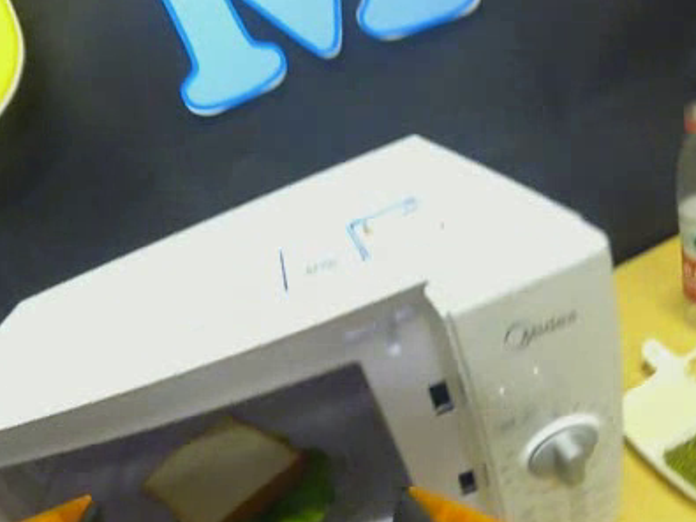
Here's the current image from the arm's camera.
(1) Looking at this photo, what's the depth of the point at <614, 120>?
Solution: Approximately 57.8cm
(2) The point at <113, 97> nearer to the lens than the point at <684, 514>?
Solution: No
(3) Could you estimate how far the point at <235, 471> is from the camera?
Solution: Approximately 37.1cm
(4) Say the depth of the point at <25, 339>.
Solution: Approximately 35.6cm
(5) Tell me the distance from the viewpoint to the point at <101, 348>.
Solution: Approximately 28.6cm
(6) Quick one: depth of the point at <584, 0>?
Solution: Approximately 54.4cm
